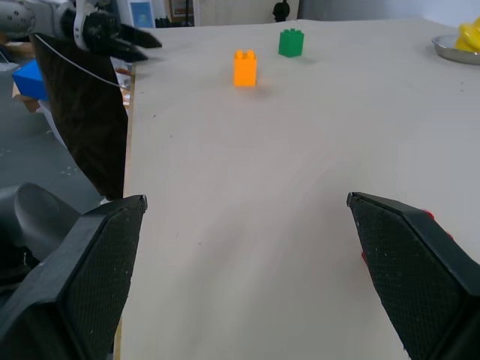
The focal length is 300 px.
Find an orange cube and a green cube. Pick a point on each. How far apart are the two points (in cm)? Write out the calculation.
Orange cube: pixel (244, 60), depth ≈ 39.5 cm
Green cube: pixel (290, 46), depth ≈ 51.5 cm
Difference in the image plane ≈ 11.1 cm
Depth difference = 51.5 − 39.5 = 12.0 cm
Distance = √(difference in the image plane² + depth difference²) = √(11.1² + 12.0²) = 16.3 cm
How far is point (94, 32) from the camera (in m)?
0.44
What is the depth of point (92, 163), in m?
1.05
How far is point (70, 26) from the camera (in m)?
0.45
